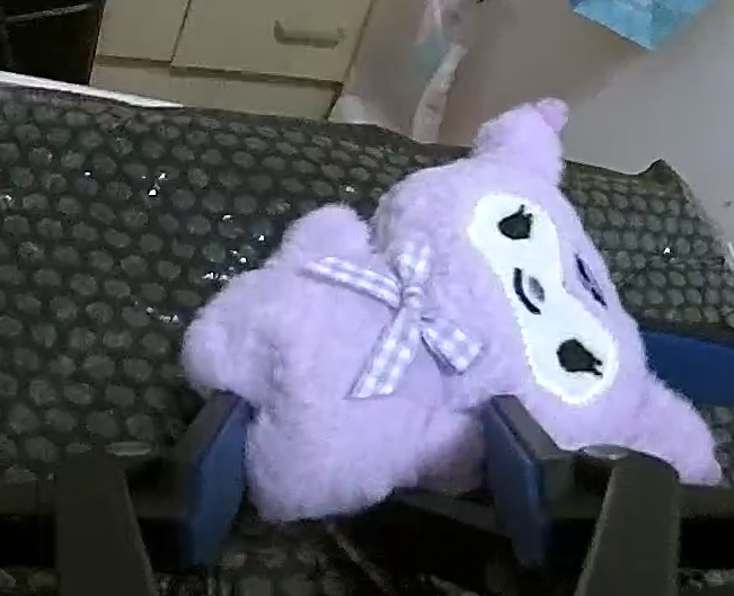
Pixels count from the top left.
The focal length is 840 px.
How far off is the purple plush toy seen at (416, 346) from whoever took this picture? Roughly 0.154 meters
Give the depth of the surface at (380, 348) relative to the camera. Roughly 0.152 meters
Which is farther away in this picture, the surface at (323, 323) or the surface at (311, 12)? The surface at (311, 12)
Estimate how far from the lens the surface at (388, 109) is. Roughly 1.098 meters
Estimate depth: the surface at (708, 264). Roughly 0.265 meters
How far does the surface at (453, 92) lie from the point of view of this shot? Roughly 1.077 meters
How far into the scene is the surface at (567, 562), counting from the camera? Roughly 0.108 meters
